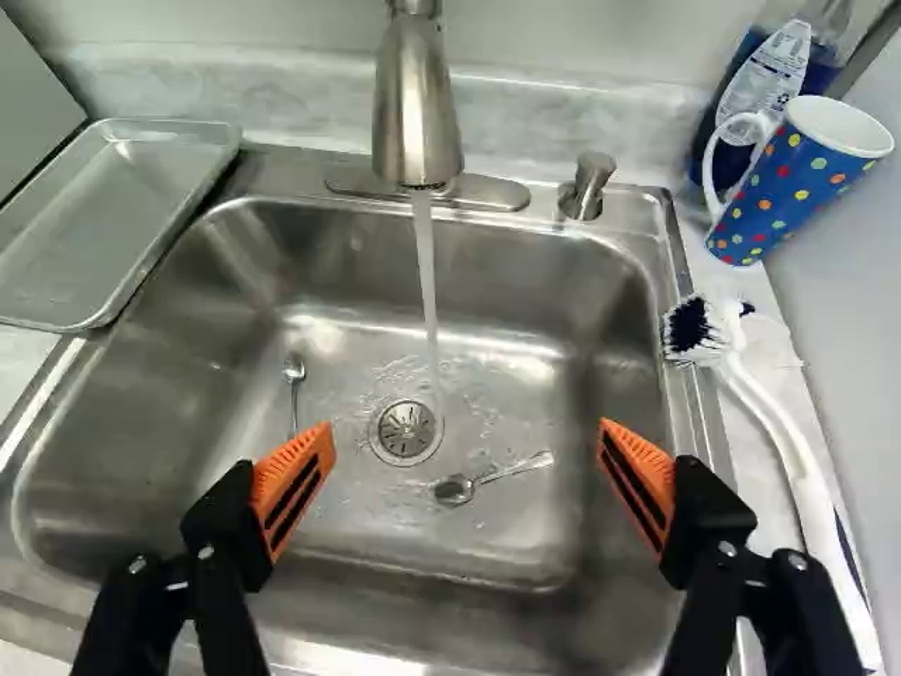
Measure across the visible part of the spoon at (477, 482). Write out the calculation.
Actual size: about 16.8 cm
Endpoints: (435, 496), (552, 458)
Size in the image = sqrt((552 - 435)^2 + (496 - 458)^2) = 123 px
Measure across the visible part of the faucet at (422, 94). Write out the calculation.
Actual size: about 4.1 cm
Endpoints: (375, 94), (451, 94)
Size in the image = 451 - 375 = 76 px
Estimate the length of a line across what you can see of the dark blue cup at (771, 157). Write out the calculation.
Actual size: about 11.8 cm
Endpoints: (736, 114), (815, 211)
Size in the image = sqrt((815 - 736)^2 + (211 - 114)^2) = 125 px
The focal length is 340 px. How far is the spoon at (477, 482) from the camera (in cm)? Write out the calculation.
Distance = focal length * actual size / size in the image = 340 * 16.8 / 123 = 46.4 cm
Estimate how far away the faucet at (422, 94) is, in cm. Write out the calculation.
Distance = focal length * actual size / size in the image = 340 * 4.1 / 76 = 18.3 cm
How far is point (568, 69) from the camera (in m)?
0.384
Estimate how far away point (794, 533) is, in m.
0.256
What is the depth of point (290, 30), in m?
0.381
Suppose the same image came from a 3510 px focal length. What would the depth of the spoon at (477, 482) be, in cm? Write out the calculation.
Distance = focal length * actual size / size in the image = 3510 * 16.8 / 123 = 479.4 cm
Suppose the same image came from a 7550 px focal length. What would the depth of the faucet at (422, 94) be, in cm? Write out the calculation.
Distance = focal length * actual size / size in the image = 7550 * 4.1 / 76 = 407.3 cm
